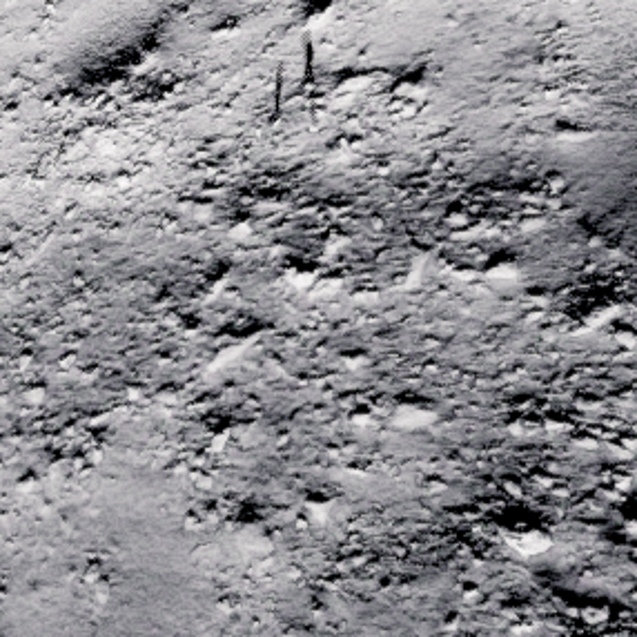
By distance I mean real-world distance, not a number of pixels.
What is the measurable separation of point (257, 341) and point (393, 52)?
1119 mm

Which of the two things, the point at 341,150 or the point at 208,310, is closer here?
the point at 208,310

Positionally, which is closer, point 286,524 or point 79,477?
point 286,524

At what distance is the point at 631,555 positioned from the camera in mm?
1695

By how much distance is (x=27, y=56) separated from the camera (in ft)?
9.70

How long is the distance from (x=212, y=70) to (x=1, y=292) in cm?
118

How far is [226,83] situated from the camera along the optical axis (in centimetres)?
260

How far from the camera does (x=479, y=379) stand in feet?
6.36

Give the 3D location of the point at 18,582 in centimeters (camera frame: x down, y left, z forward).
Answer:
(73, 83, 195)

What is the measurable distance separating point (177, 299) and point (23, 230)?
2.70ft

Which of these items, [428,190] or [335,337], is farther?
[428,190]

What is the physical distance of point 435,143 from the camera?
7.57 ft

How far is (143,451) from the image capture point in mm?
2057

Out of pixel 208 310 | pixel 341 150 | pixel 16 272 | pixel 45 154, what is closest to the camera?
pixel 208 310

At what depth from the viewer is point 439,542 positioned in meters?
1.78

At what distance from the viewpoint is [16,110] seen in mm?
2861

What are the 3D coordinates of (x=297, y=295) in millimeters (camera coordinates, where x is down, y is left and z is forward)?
(-78, 74, 2185)

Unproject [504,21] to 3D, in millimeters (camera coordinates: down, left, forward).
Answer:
(-972, -586, 2387)

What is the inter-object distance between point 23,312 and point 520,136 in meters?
1.73

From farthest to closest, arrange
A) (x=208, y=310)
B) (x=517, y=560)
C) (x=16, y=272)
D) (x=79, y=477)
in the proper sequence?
(x=16, y=272)
(x=208, y=310)
(x=79, y=477)
(x=517, y=560)

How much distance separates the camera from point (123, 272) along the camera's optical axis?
94.5 inches

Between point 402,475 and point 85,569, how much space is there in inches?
34.3

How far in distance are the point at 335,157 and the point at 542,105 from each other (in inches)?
24.5
